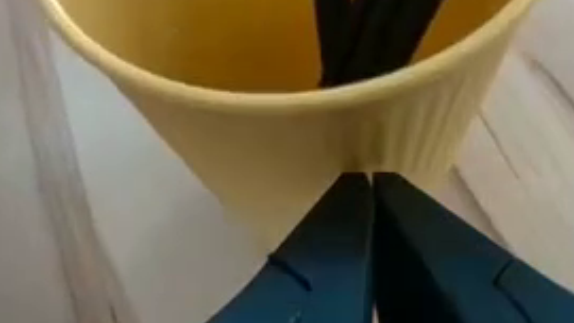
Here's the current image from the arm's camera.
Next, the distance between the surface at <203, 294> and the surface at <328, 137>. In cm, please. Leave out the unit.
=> 10.1
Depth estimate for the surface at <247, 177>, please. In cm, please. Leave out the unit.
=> 11.2
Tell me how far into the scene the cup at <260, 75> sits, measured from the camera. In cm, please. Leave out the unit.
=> 17.4
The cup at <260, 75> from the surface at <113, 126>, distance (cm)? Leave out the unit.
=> 5.9
